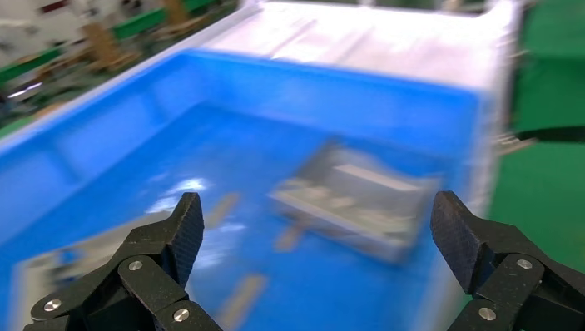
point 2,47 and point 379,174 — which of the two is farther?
point 2,47

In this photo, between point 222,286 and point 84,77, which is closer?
point 222,286

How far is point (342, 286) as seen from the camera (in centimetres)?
24.6

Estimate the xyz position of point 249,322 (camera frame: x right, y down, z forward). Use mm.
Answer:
(-28, 103, 233)

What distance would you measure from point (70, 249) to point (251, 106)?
238 millimetres

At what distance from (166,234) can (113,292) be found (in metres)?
0.026

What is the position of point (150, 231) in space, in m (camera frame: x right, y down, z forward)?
(-0.049, 0.023, 0.122)

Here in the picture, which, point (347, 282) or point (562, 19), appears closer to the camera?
point (347, 282)

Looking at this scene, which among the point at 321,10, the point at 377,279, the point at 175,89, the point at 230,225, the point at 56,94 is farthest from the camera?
the point at 56,94

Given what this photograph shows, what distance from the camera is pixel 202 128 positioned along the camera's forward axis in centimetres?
41.7

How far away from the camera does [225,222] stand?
0.304 metres

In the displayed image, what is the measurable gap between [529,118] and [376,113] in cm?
102.0

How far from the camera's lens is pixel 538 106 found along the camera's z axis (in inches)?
43.28

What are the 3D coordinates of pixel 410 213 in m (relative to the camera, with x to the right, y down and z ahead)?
(0.091, 0.037, 0.278)

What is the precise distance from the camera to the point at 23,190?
0.316 metres

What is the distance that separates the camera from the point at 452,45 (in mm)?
517

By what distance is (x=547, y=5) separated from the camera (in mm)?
1340

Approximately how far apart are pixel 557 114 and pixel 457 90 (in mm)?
1029

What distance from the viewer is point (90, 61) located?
10.656ft

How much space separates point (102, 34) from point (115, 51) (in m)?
0.167

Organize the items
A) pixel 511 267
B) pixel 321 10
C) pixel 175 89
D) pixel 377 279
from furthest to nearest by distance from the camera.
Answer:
pixel 321 10 > pixel 175 89 > pixel 377 279 > pixel 511 267

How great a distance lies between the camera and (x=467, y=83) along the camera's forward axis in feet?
1.410

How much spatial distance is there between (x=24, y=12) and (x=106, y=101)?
3.817 metres
